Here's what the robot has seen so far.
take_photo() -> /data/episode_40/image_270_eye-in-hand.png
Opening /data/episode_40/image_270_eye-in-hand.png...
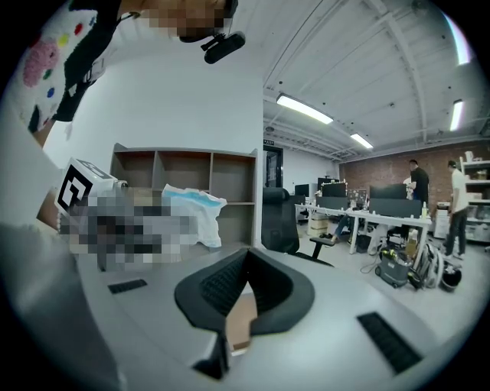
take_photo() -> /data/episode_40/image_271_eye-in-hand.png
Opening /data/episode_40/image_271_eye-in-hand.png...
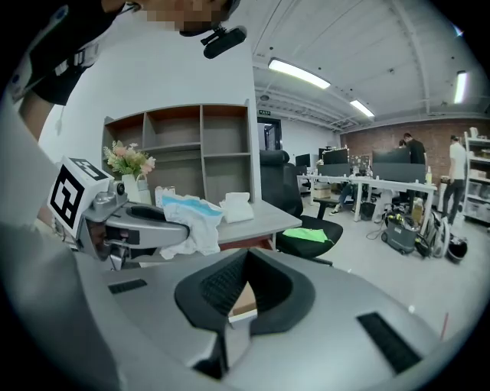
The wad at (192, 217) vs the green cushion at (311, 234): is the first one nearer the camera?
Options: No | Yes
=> Yes
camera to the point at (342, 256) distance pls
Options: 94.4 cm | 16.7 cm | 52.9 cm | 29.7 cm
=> 94.4 cm
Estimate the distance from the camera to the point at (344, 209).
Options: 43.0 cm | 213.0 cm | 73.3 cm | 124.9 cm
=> 213.0 cm
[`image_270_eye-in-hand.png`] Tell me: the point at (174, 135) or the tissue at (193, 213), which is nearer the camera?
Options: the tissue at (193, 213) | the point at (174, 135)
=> the tissue at (193, 213)
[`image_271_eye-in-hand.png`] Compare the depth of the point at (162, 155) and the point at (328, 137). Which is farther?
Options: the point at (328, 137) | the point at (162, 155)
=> the point at (328, 137)
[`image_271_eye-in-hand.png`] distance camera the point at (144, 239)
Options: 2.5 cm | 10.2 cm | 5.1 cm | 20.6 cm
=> 10.2 cm
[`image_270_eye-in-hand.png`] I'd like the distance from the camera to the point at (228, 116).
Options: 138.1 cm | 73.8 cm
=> 73.8 cm
